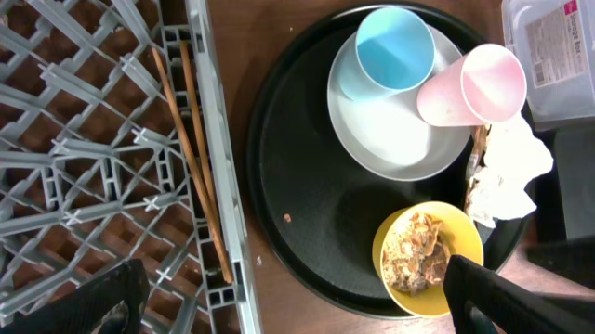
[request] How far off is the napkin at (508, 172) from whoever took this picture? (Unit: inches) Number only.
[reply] 13.0
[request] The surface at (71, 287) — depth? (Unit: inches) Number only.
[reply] 11.2
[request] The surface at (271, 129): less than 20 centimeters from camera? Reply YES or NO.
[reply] NO.
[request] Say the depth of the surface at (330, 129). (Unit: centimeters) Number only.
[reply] 34.7
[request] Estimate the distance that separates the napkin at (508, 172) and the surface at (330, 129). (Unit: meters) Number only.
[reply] 0.201
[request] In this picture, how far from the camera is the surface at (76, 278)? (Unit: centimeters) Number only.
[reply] 28.0
